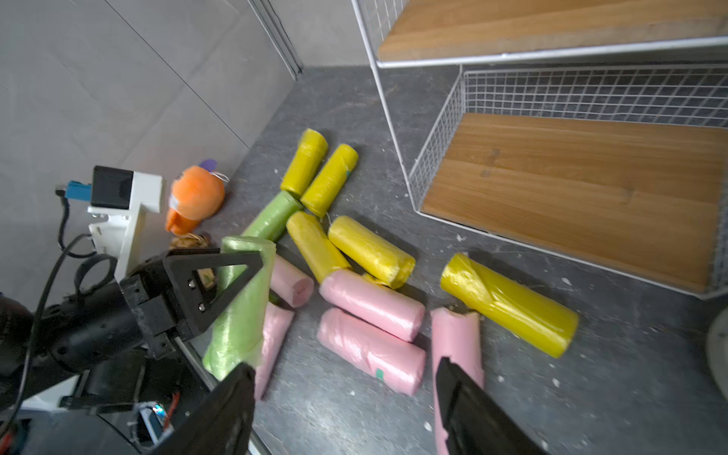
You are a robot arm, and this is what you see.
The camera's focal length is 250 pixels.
**camera to the yellow roll distance pls**
0.273 m

**I need the width of the yellow roll.**
0.047 m

